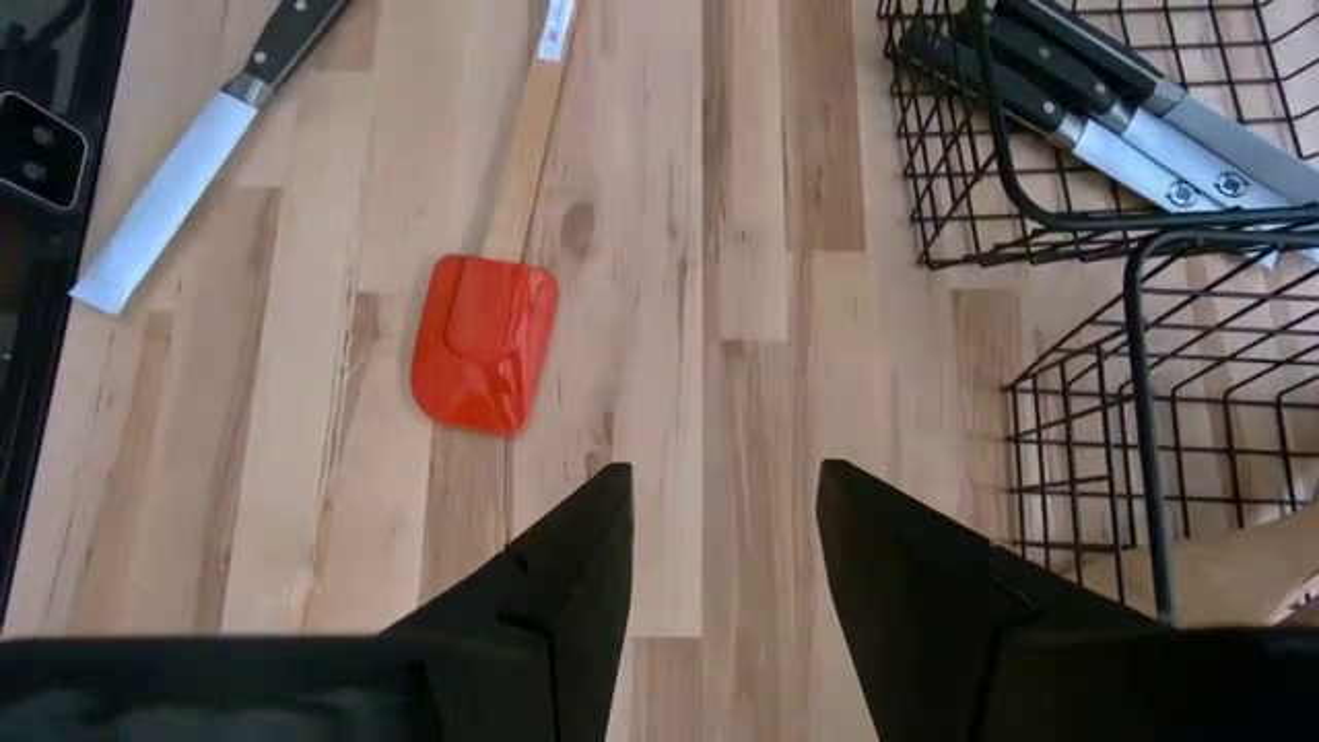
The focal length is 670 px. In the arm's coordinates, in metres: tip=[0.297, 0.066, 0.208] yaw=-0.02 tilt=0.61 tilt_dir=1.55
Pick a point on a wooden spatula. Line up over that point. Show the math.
Wooden spatula: at (1247, 569)
Where the gripper would land: (694, 525)
Offset right in the picture ≈ 0.237 m
Offset up in the picture ≈ -0.021 m
Picture right, in the arm's axes = (cos(yaw), sin(yaw)) = (cos(-0.02), sin(-0.02)) = (1.000, -0.020)
Picture up, in the arm's axes = (-sin(yaw), cos(yaw)) = (0.020, 1.000)
Move = offset right × picture right + offset up × picture up = 0.237 × (1.000, -0.020) + (-0.021) × (0.020, 1.000) = (0.237, -0.026) m
Target = tip + move = (0.297, 0.066) + (0.237, -0.026) = (0.534, 0.040) m
Length of the move = √(0.237² + (-0.026)²) = 0.238 m
Lined up before the move (within 0.02 m)? 0.238 ≥ 0.02, so no
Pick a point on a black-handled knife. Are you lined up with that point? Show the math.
Black-handled knife: at (108, 279)
Where the gripper would land: (694, 525)
Offset right in the picture ≈ -0.283 m
Offset up in the picture ≈ 0.114 m
Picture right, in the arm's axes = (cos(yaw), sin(yaw)) = (cos(-0.02), sin(-0.02)) = (1.000, -0.020)
Picture up, in the arm's axes = (-sin(yaw), cos(yaw)) = (0.020, 1.000)
Move = offset right × picture right + offset up × picture up = -0.283 × (1.000, -0.020) + 0.114 × (0.020, 1.000) = (-0.281, 0.120) m
Target = tip + move = (0.297, 0.066) + (-0.281, 0.120) = (0.016, 0.186) m
Length of the move = √((-0.281)² + 0.120²) = 0.306 m
Lined up (within 0.02 m)? 0.306 ≥ 0.02, so no
